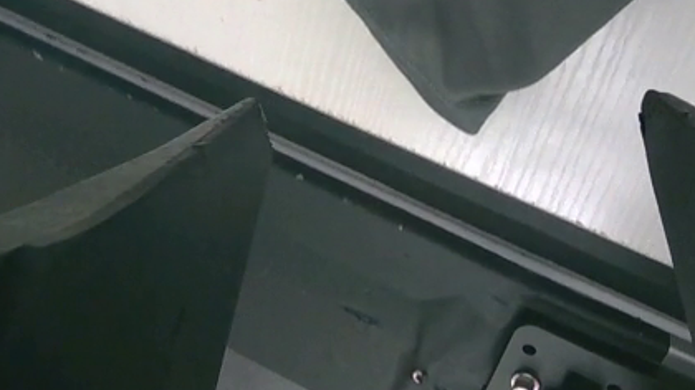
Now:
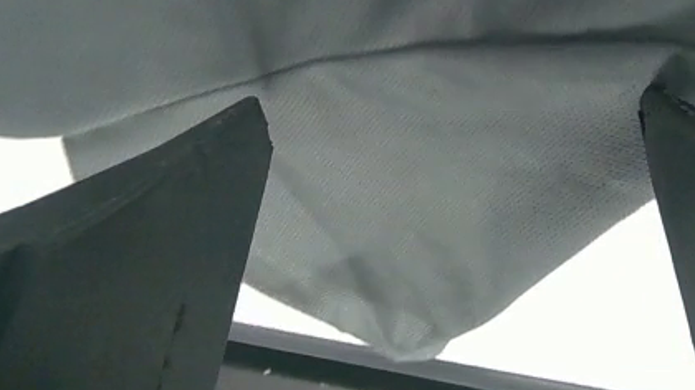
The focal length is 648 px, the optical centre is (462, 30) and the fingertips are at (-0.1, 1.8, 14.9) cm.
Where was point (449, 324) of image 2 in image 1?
[501, 78]
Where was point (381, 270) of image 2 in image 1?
[456, 15]
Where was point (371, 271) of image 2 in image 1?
[448, 14]
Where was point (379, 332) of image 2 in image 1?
[440, 70]
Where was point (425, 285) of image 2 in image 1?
[489, 34]
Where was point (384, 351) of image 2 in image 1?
[438, 89]
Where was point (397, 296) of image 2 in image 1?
[464, 40]
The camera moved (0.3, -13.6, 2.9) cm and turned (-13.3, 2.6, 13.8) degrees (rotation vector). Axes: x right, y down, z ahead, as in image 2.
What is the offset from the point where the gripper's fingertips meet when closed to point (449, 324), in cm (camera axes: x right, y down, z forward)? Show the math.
Match in image 1: (501, 78)
Lens distortion: small
Without the rotation = (501, 78) rotated by (13.3, -2.6, -13.8) degrees = (464, -79)
Parallax in y = -79 − 324 = -403 px
Pixels from centre = -79 − 30 = -109 px
Depth = (focal length × move down − pixels from centre × move ahead) / parallax = (648 × (-13.6) − (-109) × 2.9) / (-403) = (-8812.8 − (-316.1)) / (-403) = -8496.7 / (-403) = 21.1 cm
Right of the camera = (x − centre x) × depth / focal length = (449 − 462) × 21.1 / 648 = -0.4 cm
Down from the camera = (y − centre y) × depth / focal length = (324 − 30) × 21.1 / 648 = 9.6 cm
Offset = (right, down, depth) − fingertips = (-0.4, 9.6, 21.1) − (-0.1, 1.8, 14.9) = (-0.3, 7.8, 6.2) cm
Between the fingers? no
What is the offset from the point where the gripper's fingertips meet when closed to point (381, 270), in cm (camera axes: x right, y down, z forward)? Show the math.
Match in image 1: (456, 15)
Lens distortion: small
Without the rotation = (456, 15) rotated by (13.3, -2.6, -13.8) degrees = (404, -132)
Parallax in y = -132 − 270 = -402 px
Pixels from centre = -132 − 30 = -162 px
Depth = (focal length × move down − pixels from centre × move ahead) / parallax = (648 × (-13.6) − (-162) × 2.9) / (-402) = (-8812.8 − (-469.8)) / (-402) = -8343 / (-402) = 20.8 cm
Right of the camera = (x − centre x) × depth / focal length = (381 − 462) × 20.8 / 648 = -2.6 cm
Down from the camera = (y − centre y) × depth / focal length = (270 − 30) × 20.8 / 648 = 7.7 cm
Offset = (right, down, depth) − fingertips = (-2.6, 7.7, 20.8) − (-0.1, 1.8, 14.9) = (-2.5, 5.9, 5.9) cm
Between the fingers? no
